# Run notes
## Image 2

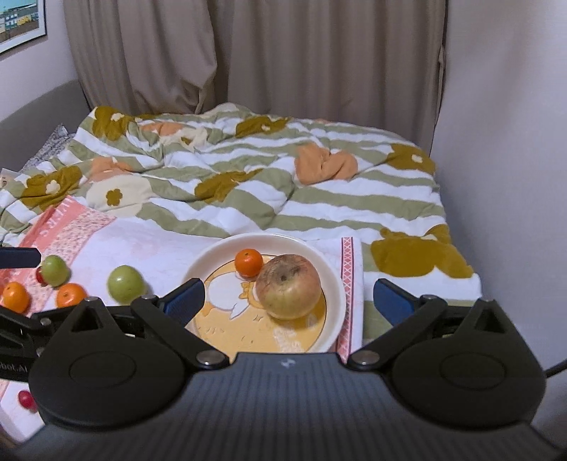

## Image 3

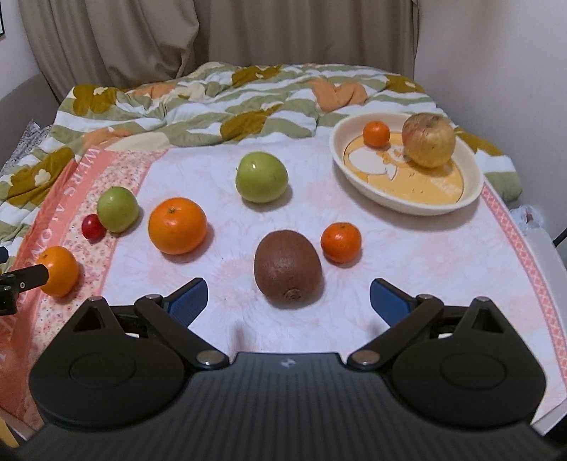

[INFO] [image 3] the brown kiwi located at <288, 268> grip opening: 5.2 cm
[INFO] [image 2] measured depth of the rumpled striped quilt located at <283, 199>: 77.5 cm
